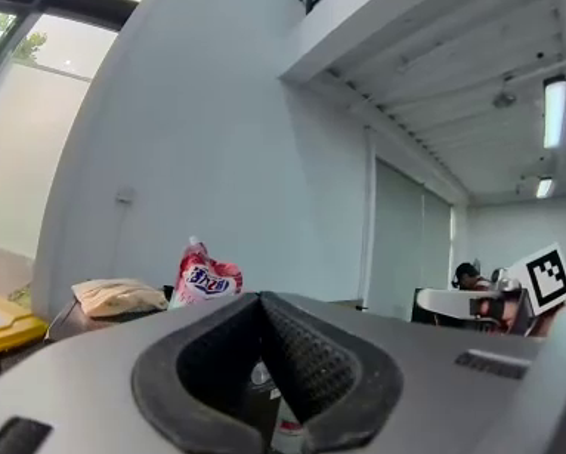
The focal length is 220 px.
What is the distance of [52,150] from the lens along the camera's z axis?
2.952 feet

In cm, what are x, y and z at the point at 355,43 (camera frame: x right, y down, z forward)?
(48.9, -111.8, 108.6)

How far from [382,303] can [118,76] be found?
10.473 feet

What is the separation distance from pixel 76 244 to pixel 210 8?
1829 millimetres

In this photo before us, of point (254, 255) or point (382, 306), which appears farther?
point (382, 306)

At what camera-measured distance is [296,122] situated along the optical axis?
1.581 meters

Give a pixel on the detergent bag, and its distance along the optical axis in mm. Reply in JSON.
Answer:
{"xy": [209, 277], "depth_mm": 620}

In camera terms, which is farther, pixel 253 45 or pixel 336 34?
pixel 253 45

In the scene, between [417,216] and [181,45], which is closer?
[181,45]

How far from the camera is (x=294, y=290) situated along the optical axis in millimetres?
1585

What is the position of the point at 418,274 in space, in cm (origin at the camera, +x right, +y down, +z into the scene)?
(204.5, 75.9, 318.0)

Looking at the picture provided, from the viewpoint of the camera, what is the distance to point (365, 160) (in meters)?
2.103

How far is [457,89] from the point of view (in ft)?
5.065

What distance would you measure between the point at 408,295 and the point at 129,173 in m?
3.482

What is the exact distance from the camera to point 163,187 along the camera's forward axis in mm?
1063

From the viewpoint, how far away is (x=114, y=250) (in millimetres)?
933

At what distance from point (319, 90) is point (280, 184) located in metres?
0.955

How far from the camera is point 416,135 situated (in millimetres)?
2481
